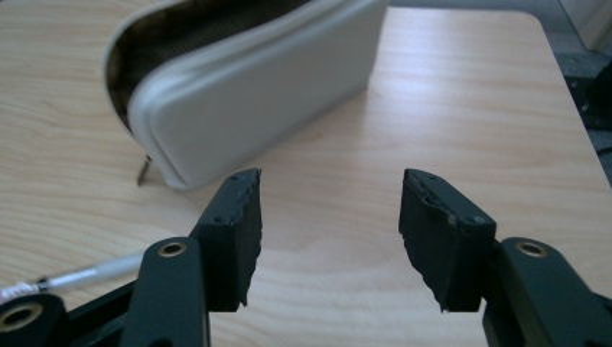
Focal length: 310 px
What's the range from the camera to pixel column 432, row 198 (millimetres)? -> Depth: 83 millimetres.
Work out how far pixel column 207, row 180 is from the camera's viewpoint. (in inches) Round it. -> That's 10 inches.
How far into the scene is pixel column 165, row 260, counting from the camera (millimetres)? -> About 64 millimetres.
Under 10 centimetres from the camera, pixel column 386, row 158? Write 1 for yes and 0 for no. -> 0
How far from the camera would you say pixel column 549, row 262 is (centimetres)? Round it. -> 6 centimetres, roughly.
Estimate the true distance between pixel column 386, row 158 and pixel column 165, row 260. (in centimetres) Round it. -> Somewhere around 22 centimetres.
